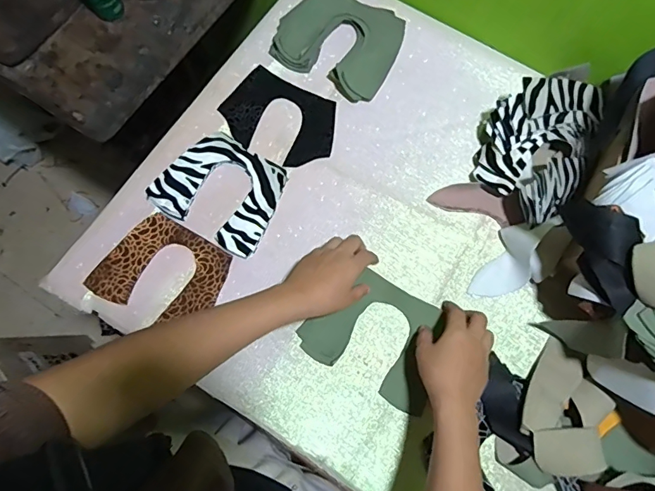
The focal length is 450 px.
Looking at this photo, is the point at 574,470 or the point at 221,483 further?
the point at 574,470

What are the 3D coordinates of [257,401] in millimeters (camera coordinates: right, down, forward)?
(-82, 183, 534)

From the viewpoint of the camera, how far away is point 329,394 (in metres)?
0.534

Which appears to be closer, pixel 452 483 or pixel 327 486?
pixel 452 483

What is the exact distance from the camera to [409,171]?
608 millimetres

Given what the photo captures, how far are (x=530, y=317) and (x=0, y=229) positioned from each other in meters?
1.432

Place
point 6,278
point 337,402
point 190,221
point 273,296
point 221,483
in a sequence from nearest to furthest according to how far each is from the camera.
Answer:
point 221,483
point 273,296
point 337,402
point 190,221
point 6,278

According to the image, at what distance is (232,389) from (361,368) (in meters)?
0.153

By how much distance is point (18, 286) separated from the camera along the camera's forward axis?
4.525 feet

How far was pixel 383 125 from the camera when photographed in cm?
62.9

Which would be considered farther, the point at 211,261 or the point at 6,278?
the point at 6,278

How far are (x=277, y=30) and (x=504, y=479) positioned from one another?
0.637 metres

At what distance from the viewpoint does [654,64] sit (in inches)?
18.12

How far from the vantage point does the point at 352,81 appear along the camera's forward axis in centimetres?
62.6

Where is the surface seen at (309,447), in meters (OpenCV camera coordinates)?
(-0.020, 0.229, 0.516)

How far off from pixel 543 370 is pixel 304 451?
0.287 metres

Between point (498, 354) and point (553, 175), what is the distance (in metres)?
0.222

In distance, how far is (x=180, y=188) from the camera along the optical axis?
1.949 ft

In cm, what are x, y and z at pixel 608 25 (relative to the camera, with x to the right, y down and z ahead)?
(33.4, -26.2, 53.5)

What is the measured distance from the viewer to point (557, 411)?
48.8cm

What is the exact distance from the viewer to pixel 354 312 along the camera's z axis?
0.559m

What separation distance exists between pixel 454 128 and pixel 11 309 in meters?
1.401

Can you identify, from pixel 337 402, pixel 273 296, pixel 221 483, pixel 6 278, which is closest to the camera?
pixel 221 483
